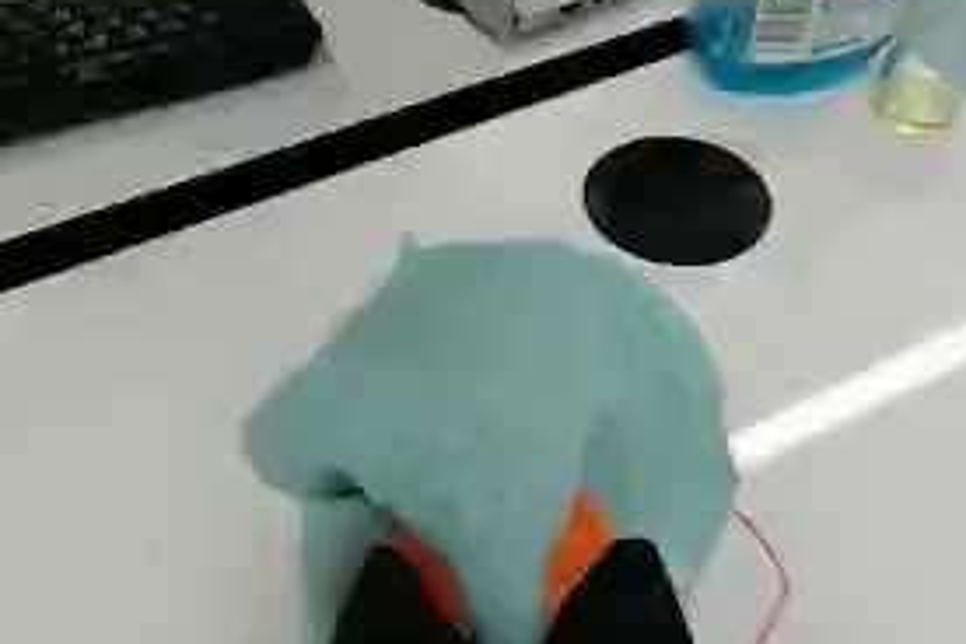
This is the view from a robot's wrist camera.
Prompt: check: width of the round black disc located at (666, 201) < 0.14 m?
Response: yes

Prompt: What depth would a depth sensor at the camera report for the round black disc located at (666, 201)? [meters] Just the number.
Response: 0.407

